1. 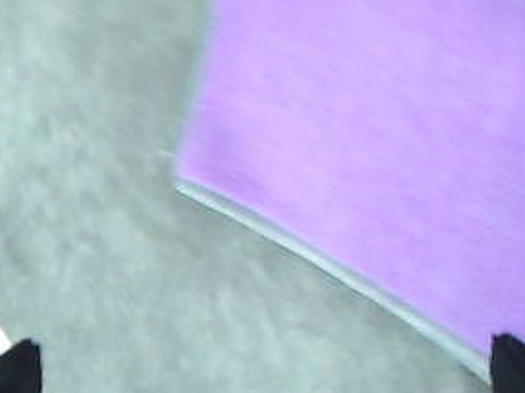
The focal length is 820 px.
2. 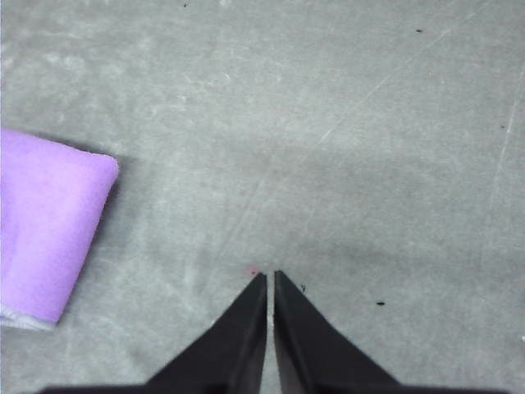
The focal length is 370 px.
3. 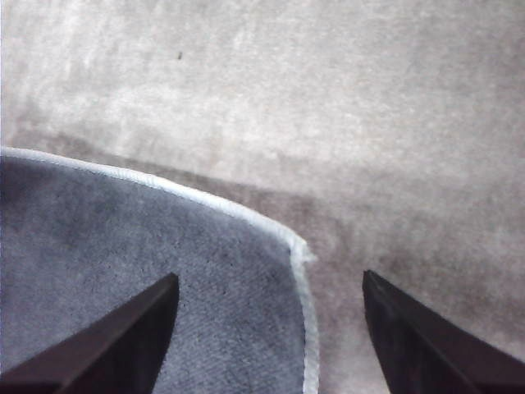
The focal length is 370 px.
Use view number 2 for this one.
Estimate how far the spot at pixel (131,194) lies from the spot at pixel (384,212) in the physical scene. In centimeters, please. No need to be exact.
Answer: 20 cm
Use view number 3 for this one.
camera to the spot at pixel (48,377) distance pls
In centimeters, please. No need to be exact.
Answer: 7 cm
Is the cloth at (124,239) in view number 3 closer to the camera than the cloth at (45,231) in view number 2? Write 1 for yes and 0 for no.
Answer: 1
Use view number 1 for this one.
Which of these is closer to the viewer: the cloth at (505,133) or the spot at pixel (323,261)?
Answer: the cloth at (505,133)
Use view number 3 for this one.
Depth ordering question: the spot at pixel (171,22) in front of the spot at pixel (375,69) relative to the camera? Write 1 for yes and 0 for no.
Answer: 0
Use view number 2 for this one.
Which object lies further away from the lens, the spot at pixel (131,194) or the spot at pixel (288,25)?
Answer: the spot at pixel (288,25)
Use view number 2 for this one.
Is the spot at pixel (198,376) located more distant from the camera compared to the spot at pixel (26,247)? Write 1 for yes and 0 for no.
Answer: 0
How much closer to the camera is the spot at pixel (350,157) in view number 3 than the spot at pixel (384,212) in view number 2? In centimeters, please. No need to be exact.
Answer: 14 cm
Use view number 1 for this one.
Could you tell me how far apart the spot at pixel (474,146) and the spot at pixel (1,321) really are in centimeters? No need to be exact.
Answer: 36 cm
